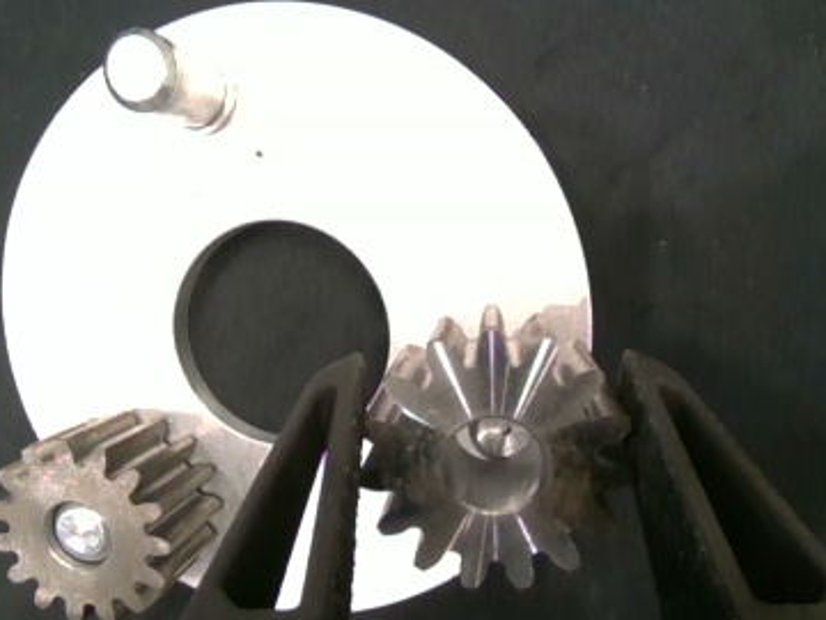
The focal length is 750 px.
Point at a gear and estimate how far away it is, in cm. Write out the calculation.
Location: (106, 508)
Endpoints: (34, 579), (172, 441)
Apparent span = √((172 − 34)² + (579 − 441)²) = 195 px
Actual span ≈ 4.0 cm
Distance = focal length × actual span / apparent span = 750 × 4.0 / 195 = 15.4 cm
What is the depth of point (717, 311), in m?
0.158
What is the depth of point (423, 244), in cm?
15.7
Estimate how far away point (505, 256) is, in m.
0.155
